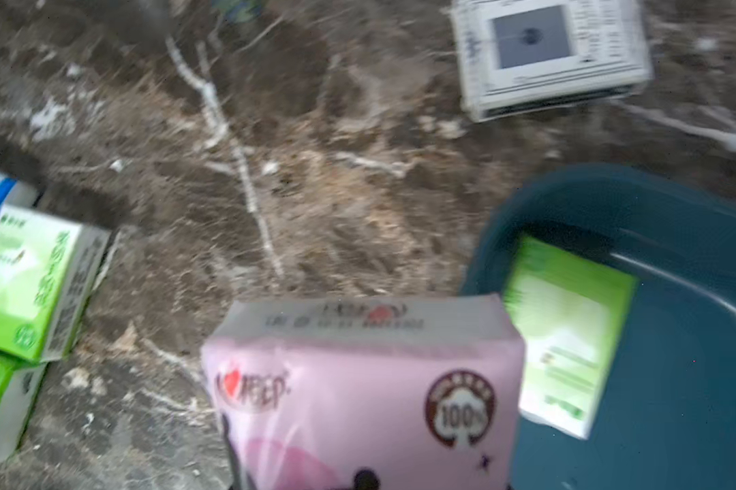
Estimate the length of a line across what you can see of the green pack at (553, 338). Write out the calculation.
True size ≈ 7.1 cm
Endpoints: (528, 418), (580, 257)
Apparent size = √((580 - 528)² + (418 - 257)²) = 169 px
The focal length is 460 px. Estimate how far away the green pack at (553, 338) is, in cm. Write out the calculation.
Distance from the camera = focal length × true size / apparent size = 460 × 7.1 / 169 = 19.3 cm
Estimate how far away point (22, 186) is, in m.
0.283
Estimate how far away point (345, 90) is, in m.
0.280
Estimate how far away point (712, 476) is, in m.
0.215
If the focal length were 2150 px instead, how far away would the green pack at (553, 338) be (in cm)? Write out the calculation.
Distance from the camera = focal length × true size / apparent size = 2150 × 7.1 / 169 = 90.3 cm
